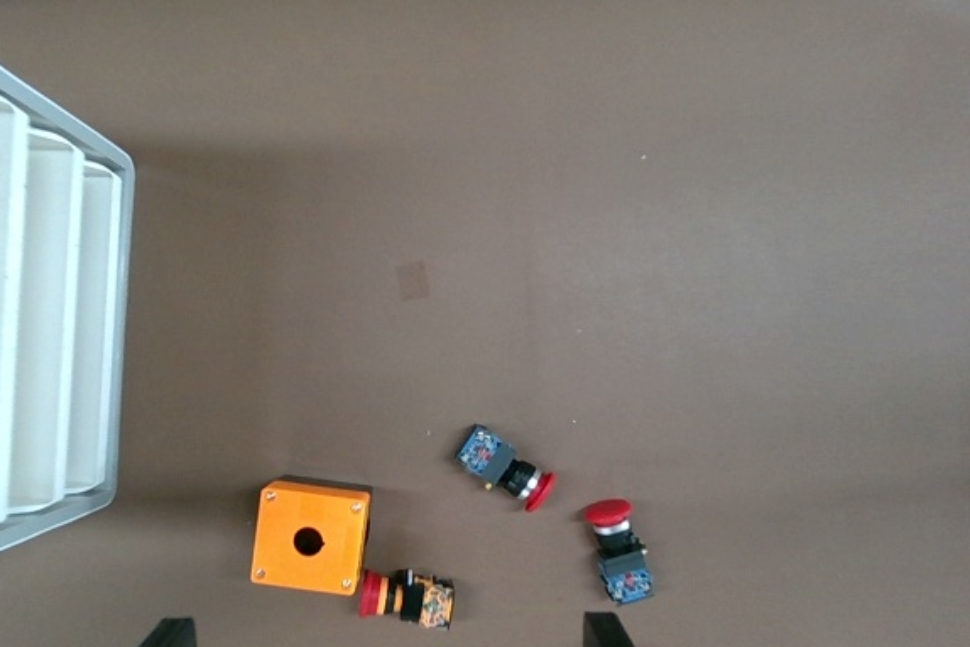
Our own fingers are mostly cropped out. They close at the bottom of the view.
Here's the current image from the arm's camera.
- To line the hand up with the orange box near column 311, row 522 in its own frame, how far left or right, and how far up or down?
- Left by 80 mm and down by 68 mm
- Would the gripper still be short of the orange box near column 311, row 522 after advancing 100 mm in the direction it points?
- Yep
